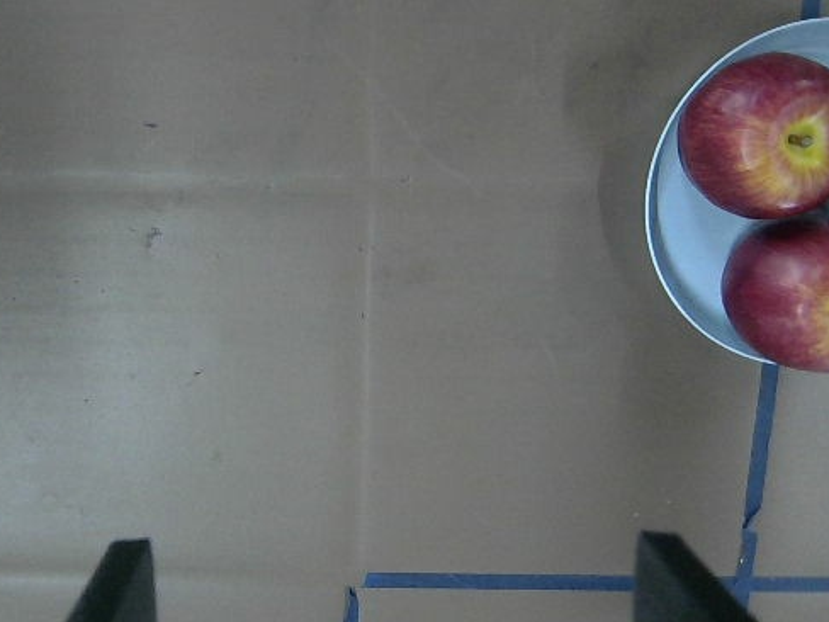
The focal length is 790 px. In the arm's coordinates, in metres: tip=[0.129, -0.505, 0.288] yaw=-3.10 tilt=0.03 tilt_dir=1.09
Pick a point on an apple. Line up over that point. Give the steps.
Apple: at (775, 126)
Where the gripper would land: (362, 312)
Error right in the picture: about 0.186 m
Error up in the picture: about 0.095 m
Picture right, in the arm's axes = (cos(yaw), sin(yaw)) = (cos(-3.10), sin(-3.10)) = (-0.999, -0.042)
Picture up, in the arm's axes = (-sin(yaw), cos(yaw)) = (0.042, -0.999)
Move = error right * picture right + error up * picture up = 0.186 * (-0.999, -0.042) + 0.095 * (0.042, -0.999) = (-0.182, -0.103) m
Target = tip + move = (0.129, -0.505) + (-0.182, -0.103) = (-0.053, -0.608) m
Length of the move = sqrt((-0.182)^2 + (-0.103)^2) = 0.209 m
Lined up already (within 0.02 m)? 0.209 >= 0.02, so no
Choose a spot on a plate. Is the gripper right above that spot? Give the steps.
Plate: at (692, 235)
Where the gripper would land: (362, 312)
Error right in the picture: about 0.179 m
Error up in the picture: about 0.041 m
Picture right, in the arm's axes = (cos(yaw), sin(yaw)) = (cos(-3.10), sin(-3.10)) = (-0.999, -0.042)
Picture up, in the arm's axes = (-sin(yaw), cos(yaw)) = (0.042, -0.999)
Move = error right * picture right + error up * picture up = 0.179 * (-0.999, -0.042) + 0.041 * (0.042, -0.999) = (-0.177, -0.048) m
Target = tip + move = (0.129, -0.505) + (-0.177, -0.048) = (-0.048, -0.553) m
Length of the move = sqrt((-0.177)^2 + (-0.048)^2) = 0.183 m
Lined up (within 0.02 m)? 0.183 >= 0.02, so no
